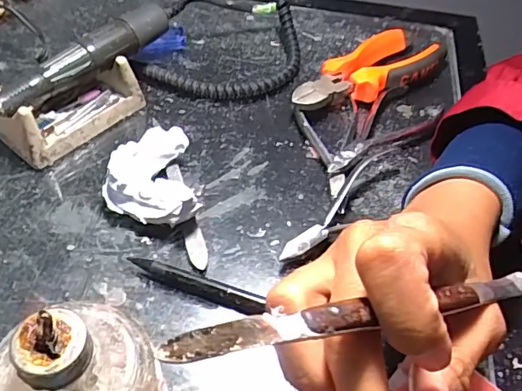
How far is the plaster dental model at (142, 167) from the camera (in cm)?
33.8
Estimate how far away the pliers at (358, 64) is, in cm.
42.9
